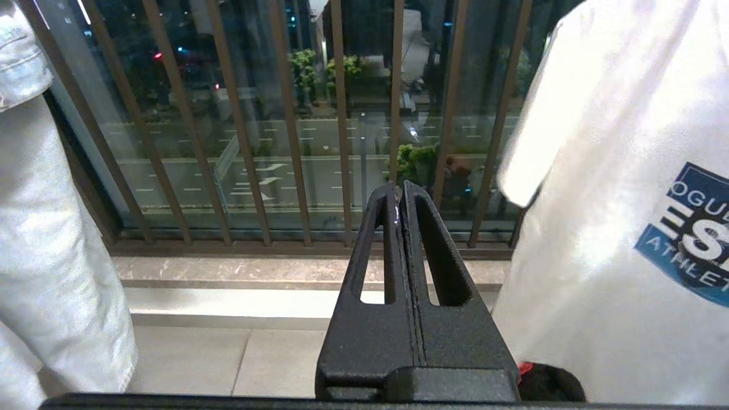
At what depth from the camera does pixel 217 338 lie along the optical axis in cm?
135.1

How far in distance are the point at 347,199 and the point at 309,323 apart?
0.506 metres

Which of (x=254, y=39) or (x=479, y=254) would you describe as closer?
(x=254, y=39)

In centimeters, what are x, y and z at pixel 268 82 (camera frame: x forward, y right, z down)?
(91.6, -24.2, -31.3)

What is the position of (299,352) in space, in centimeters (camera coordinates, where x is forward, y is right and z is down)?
(129.9, -23.4, 50.0)

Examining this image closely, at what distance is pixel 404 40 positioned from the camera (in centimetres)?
84.0

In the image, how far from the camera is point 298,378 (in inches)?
48.51

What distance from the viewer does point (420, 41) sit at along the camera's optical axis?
33.04 inches

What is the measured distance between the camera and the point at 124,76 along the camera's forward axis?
0.920 metres

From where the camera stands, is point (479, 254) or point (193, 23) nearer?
point (193, 23)

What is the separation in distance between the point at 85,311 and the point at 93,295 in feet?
0.103

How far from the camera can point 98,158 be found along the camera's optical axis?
3.627 ft

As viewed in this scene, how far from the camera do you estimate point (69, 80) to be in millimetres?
925

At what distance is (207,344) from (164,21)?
41.28 inches

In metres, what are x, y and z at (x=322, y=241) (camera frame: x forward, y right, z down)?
(1.239, -0.146, 0.107)

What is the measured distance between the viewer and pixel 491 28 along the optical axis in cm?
81.7

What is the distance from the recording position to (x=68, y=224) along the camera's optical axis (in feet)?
2.071

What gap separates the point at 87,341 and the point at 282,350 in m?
0.694

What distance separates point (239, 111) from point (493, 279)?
87.1 cm

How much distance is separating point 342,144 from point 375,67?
8.90 inches
